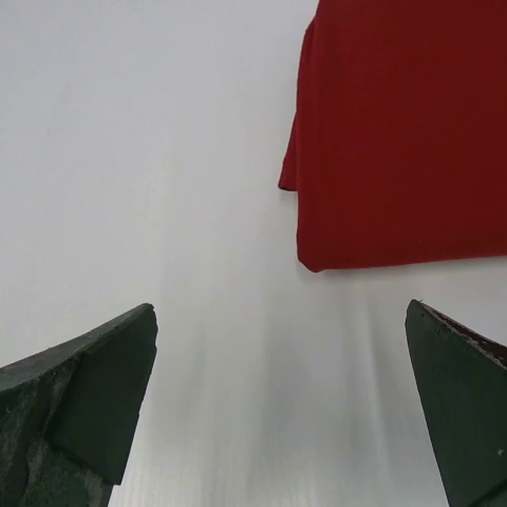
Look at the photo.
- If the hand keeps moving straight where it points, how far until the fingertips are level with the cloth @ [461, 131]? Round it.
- 0.13 meters
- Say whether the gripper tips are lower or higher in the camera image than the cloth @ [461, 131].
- lower
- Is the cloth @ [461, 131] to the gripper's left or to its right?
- right
